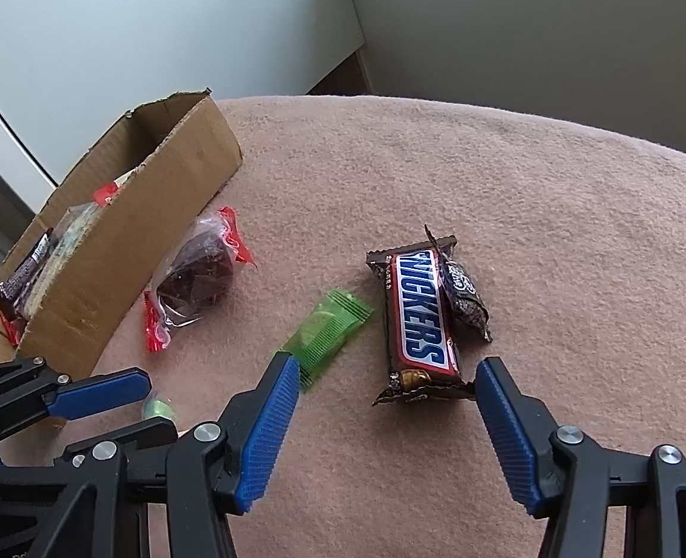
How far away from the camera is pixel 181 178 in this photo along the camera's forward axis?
0.224 m

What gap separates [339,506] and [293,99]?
0.305 metres

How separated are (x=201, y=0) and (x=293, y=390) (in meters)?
0.515

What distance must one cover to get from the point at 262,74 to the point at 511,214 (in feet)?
1.632

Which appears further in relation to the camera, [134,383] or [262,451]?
[134,383]

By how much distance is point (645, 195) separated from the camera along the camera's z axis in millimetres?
140

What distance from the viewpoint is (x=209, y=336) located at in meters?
0.186

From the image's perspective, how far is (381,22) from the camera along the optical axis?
0.598 meters

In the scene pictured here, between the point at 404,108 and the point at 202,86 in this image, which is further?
the point at 202,86

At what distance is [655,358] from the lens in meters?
0.104

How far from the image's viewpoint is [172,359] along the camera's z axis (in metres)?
0.184

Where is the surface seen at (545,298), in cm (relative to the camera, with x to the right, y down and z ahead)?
(8.4, 0.9, 13.7)

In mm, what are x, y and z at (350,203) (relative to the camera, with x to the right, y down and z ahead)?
(4, -42, 203)

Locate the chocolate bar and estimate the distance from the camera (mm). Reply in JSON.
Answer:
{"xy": [422, 318], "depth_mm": 131}

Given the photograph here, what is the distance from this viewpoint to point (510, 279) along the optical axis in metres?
0.147

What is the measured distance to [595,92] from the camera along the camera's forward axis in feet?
1.542

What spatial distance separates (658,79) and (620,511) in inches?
25.78

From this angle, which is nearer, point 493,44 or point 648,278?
point 648,278
